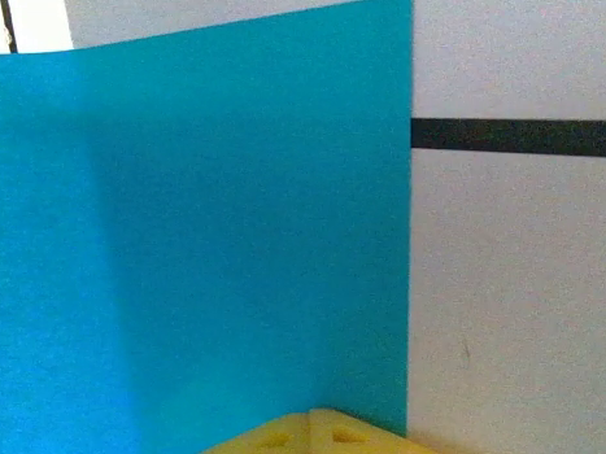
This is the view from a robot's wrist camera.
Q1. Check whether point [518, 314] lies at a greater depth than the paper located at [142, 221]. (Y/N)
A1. N

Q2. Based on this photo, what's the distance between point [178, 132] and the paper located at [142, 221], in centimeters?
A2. The distance from point [178, 132] to the paper located at [142, 221] is 2.1 cm.

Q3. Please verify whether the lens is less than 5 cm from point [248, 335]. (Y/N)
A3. N

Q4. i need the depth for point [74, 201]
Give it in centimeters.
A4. The range from the camera to point [74, 201] is 10.9 cm.

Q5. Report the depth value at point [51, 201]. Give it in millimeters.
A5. Point [51, 201] has a depth from the camera of 111 mm.

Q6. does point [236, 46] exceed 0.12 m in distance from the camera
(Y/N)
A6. N

